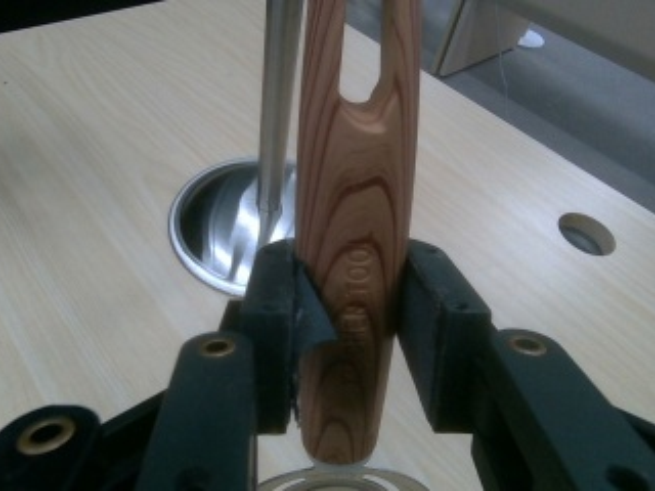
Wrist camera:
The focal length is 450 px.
Input: What is the distance between the camera and the spot at <494, 350>? Round it. Don't use digits.
Output: Three inches.
Input: Estimate depth: the pole at <279, 93>. Round it. Don't use digits.
Output: Eleven inches.
Input: Quick check: how far is the handle at <361, 154> from the pole at <279, 93>? Round it. Don't use digits.
Output: Eight inches.
